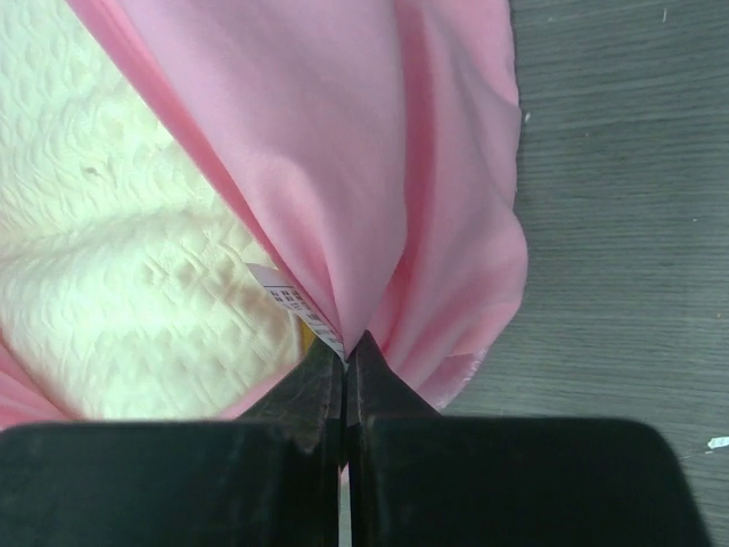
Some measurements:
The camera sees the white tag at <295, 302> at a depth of 13.4 centimetres.
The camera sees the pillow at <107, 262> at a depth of 21.3 centimetres.
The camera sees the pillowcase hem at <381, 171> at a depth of 15.7 centimetres.
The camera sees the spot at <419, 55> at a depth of 18.3 centimetres.
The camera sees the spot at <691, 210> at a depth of 20.4 centimetres.
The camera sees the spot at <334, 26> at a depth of 16.5 centimetres.
